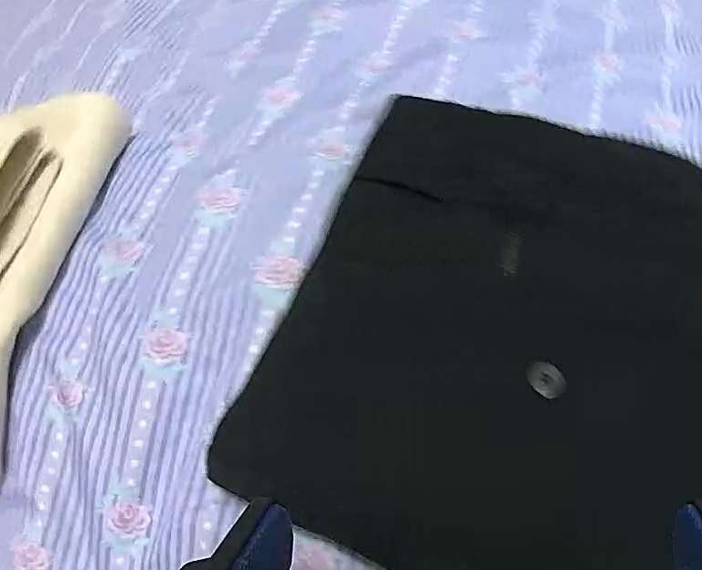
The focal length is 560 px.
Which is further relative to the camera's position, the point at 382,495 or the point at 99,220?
the point at 99,220

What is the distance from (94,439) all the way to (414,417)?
0.15 m

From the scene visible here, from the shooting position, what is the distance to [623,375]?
218mm

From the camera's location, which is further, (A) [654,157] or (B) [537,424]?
(A) [654,157]

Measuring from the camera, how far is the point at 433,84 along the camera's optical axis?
333 millimetres

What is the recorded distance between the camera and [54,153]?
28.3cm

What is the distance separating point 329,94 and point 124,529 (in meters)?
0.26

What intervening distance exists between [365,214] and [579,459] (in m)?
0.15

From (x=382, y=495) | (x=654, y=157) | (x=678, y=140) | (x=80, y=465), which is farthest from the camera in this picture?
(x=678, y=140)

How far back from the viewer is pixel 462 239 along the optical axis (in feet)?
0.84

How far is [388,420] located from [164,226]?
0.16m

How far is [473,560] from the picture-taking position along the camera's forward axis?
0.19 meters

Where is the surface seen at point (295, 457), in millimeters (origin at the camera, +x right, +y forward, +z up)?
(-24, 216, -67)

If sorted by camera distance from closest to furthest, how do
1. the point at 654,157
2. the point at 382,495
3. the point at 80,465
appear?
the point at 382,495 < the point at 80,465 < the point at 654,157

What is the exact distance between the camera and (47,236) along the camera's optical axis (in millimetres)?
274

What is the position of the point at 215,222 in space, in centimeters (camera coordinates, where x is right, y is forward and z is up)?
(-7.2, 29.0, 3.3)

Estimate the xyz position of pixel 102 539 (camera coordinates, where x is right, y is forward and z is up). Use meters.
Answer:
(-0.119, 0.220, -0.108)

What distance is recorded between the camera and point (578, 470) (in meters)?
0.20

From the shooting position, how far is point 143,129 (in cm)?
33.2

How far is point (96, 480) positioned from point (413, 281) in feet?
0.57

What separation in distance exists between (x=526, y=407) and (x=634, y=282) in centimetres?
8.4

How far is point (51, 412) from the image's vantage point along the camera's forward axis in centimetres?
24.6

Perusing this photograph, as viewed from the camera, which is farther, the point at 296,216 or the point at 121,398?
the point at 296,216
